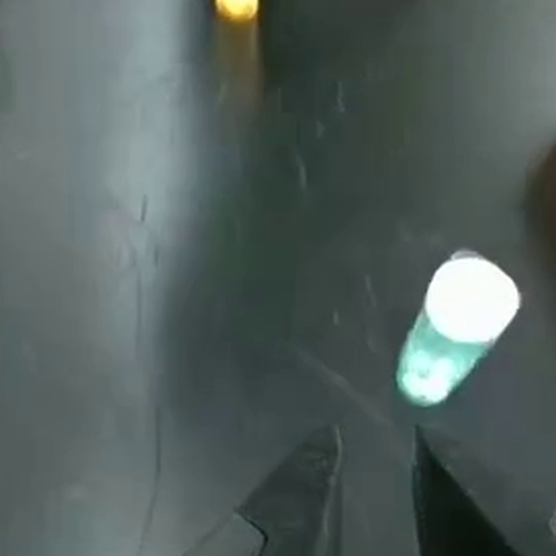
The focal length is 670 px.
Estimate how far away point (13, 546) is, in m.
0.21
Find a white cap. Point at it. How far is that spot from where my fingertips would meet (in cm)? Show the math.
Where the fingertips would meet: at (390, 456), depth: about 10.9 cm
White cap: at (473, 299), depth: about 20.2 cm
Forward = object depth - fingertip depth = 20.2 - 10.9 = 9.3 cm
Right of the fingertips: about 3.4 cm
Down from the fingertips: about -3.2 cm
Straight-line distance = sqrt(forward^2 + right^2 + down^2) = sqrt(9.3^2 + 3.4^2 + (-3.2)^2) = 10.4 cm
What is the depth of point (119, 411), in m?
0.23
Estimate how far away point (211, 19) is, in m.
0.33
